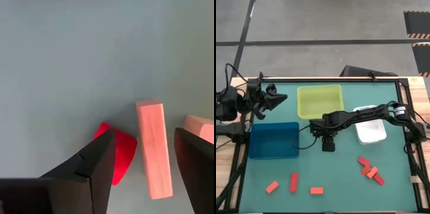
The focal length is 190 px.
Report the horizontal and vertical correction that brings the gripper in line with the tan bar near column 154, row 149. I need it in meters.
right by 0.003 m / down by 0.008 m
